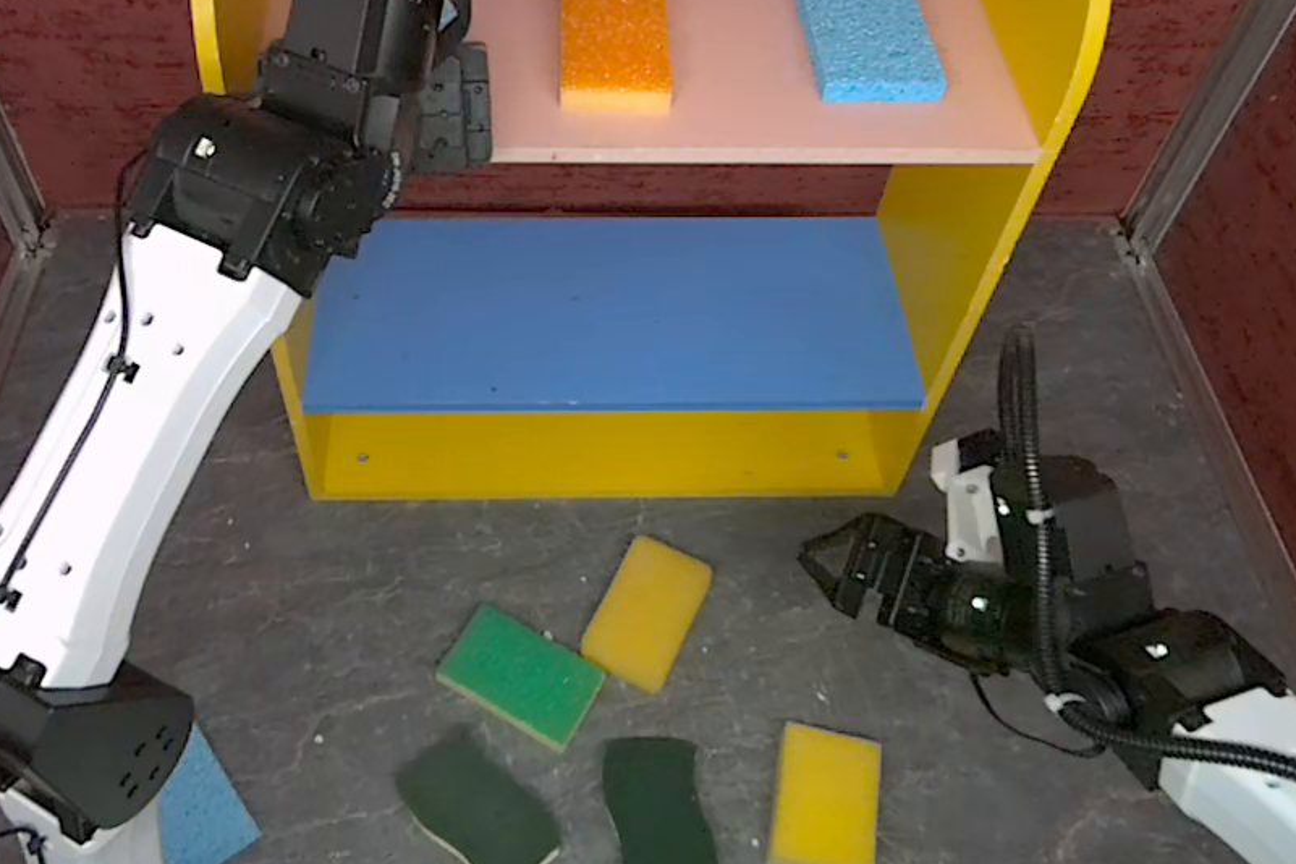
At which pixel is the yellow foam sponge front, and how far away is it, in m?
(824, 824), 0.839 m
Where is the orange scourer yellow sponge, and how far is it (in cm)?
(614, 31), 74.9 cm
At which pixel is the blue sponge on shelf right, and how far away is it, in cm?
(871, 42), 75.2 cm
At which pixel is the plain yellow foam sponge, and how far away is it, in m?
(641, 625), 0.942 m
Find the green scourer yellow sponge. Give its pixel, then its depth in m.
(531, 681), 0.903 m
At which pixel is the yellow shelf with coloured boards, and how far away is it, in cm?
(743, 216), 125.2 cm
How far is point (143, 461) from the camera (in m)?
0.458
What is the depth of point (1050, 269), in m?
1.202
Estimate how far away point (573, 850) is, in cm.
84.3
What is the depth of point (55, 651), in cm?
44.3
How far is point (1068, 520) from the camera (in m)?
0.618
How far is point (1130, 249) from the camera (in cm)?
125.6
